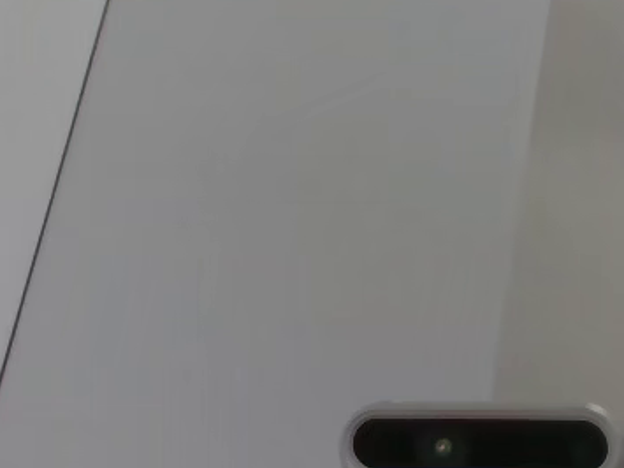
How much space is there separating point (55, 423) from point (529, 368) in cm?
102.9

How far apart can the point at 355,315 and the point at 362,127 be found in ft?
0.56

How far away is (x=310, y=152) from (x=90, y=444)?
0.30m

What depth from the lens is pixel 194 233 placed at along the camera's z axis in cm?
89.7

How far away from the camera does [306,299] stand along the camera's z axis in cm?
87.9

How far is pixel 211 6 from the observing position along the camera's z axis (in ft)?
3.19

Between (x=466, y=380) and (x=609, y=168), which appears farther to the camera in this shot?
(x=609, y=168)

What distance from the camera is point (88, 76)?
3.085ft

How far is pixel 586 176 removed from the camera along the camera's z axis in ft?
6.07

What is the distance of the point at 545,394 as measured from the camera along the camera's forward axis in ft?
5.54

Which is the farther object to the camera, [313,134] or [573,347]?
[573,347]

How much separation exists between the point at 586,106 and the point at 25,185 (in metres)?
1.28

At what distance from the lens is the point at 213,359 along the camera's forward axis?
2.822 feet

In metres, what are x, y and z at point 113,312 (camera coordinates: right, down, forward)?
(-0.159, 0.063, 0.872)

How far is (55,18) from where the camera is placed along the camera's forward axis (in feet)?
2.90

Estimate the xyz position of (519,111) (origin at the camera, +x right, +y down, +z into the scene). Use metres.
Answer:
(0.184, -0.109, 0.942)

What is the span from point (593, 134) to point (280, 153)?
1101 millimetres

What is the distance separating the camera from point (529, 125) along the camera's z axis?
93.8cm

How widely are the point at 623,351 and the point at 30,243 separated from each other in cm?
112.4

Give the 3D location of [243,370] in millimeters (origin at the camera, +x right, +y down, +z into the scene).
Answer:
(-54, 109, 857)
